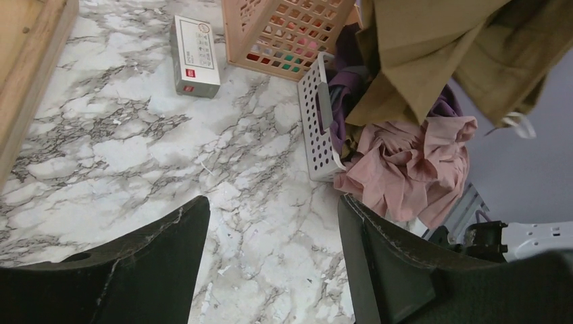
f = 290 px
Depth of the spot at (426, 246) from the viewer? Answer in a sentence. I'd estimate 3.2 inches.
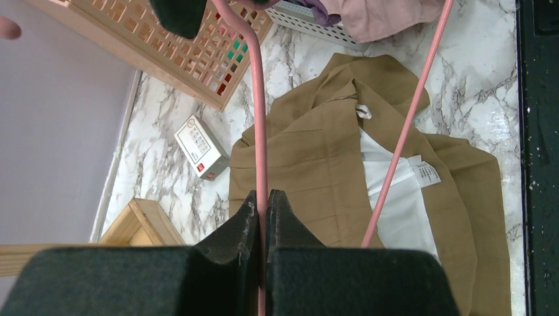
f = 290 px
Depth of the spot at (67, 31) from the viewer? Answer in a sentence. I'd estimate 21.9 inches.
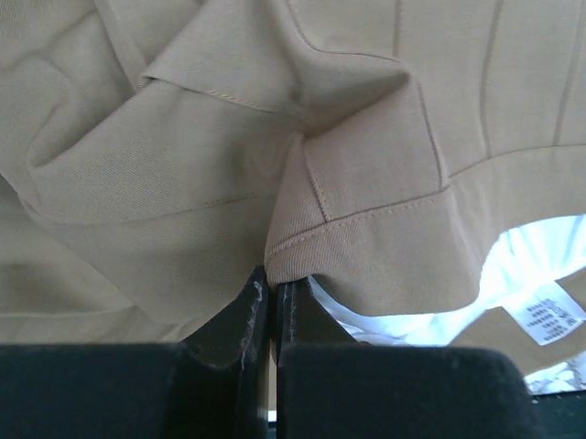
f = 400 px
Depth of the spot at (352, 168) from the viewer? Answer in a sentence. I'd estimate 5.2 inches.
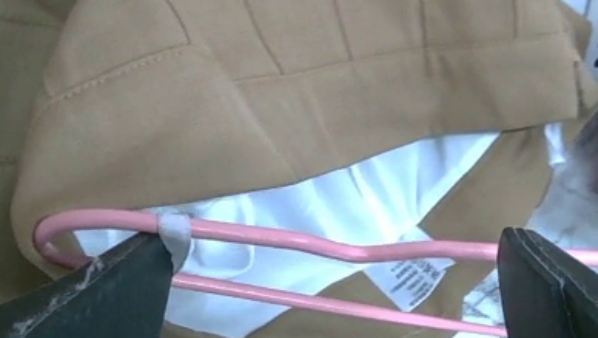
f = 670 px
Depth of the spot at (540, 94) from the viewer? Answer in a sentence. I'd estimate 11.5 inches.
